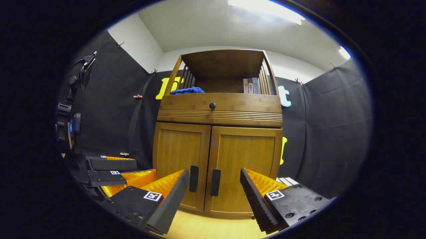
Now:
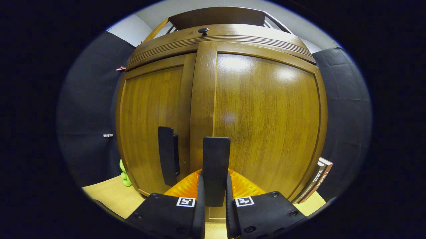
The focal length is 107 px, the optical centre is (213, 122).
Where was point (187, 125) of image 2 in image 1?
[203, 165]
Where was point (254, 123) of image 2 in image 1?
[234, 166]
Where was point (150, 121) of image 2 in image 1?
[182, 161]
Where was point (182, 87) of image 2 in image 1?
[201, 146]
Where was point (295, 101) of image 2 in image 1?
[257, 156]
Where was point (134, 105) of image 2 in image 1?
[169, 149]
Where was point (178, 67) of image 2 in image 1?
[198, 133]
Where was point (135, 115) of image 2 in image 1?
[171, 155]
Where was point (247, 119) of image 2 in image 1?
[231, 164]
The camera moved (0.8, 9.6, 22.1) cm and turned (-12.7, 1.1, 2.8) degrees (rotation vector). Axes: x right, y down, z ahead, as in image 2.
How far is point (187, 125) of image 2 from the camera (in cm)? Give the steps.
Same point in image 1: (203, 165)
Lens distortion: too large to triangulate
Depth ~ 19.1 cm
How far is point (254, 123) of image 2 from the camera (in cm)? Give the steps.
Same point in image 1: (234, 166)
Lens distortion: too large to triangulate
Depth ~ 16.4 cm
